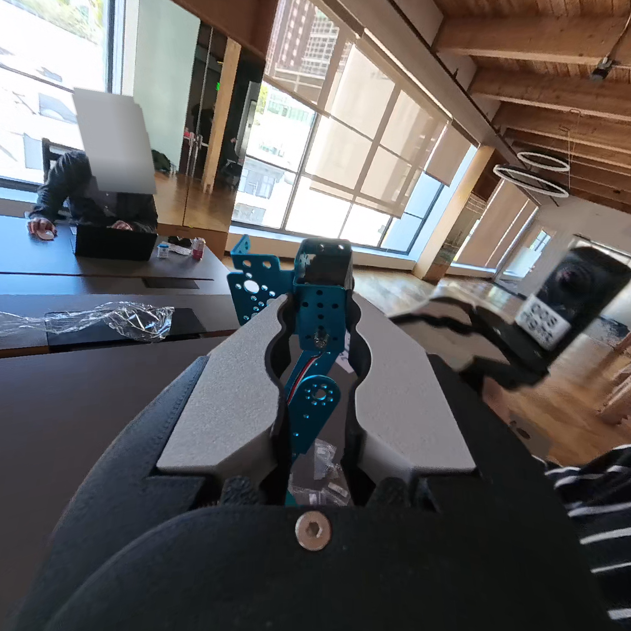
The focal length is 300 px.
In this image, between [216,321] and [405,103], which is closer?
[216,321]

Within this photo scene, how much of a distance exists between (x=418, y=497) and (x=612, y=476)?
0.410m

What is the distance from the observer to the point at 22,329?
0.488 meters

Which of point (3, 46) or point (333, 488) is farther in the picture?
point (3, 46)

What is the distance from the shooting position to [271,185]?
159.18 inches

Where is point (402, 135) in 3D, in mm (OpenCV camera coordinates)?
(1399, -2862, 4774)

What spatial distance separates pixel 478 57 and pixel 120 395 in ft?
19.560

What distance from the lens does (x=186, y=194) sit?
284.5 centimetres

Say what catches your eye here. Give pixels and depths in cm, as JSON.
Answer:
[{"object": "dark desk", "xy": [63, 409], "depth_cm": 40.2}, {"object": "laptop", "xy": [115, 243], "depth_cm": 147.7}]

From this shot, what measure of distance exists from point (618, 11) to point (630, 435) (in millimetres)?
4447

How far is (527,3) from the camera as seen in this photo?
3.006 m

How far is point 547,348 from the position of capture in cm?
24.0

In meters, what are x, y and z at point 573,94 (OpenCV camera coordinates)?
(3.319, -2.828, 3.805)

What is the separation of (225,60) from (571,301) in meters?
3.166

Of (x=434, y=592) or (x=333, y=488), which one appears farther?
(x=333, y=488)

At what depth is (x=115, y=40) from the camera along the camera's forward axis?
97.50 inches

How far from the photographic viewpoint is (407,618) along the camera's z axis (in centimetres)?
4.0

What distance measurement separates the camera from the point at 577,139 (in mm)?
4548
